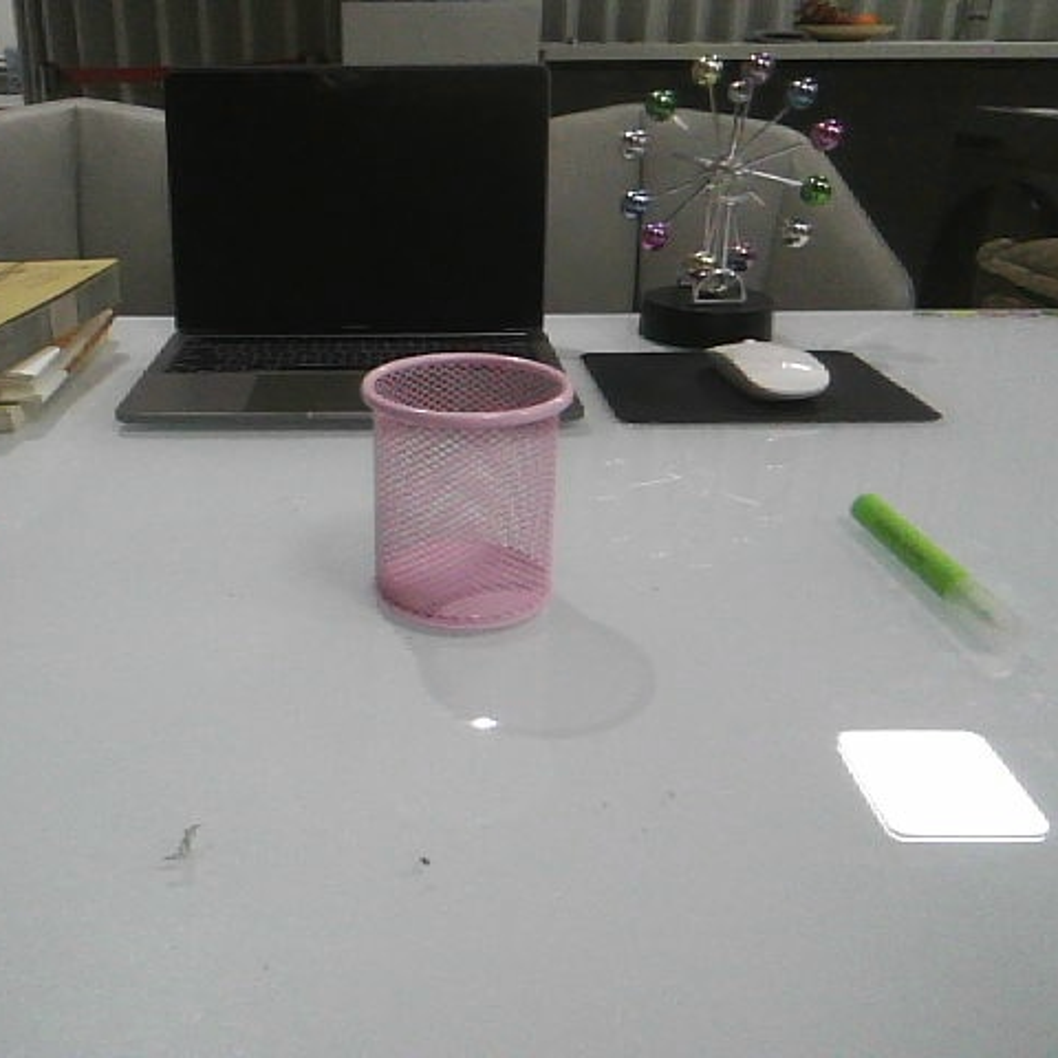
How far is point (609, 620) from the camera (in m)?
0.475
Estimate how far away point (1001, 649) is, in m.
0.445
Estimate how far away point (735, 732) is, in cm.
39.9
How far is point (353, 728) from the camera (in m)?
0.405
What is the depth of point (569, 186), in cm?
112.7
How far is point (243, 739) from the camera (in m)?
0.399
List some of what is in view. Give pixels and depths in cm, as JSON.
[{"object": "green highlighter pen", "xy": [876, 516], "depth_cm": 53.5}, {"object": "pink mesh pen holder", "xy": [466, 444], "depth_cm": 42.7}, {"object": "grey laptop computer", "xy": [333, 225], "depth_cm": 86.9}, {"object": "middle white book", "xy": [36, 378], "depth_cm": 70.5}, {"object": "beige cushion at right", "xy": [1017, 274], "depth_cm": 164.3}, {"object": "ferris wheel desk toy", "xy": [710, 309], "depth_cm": 86.8}]
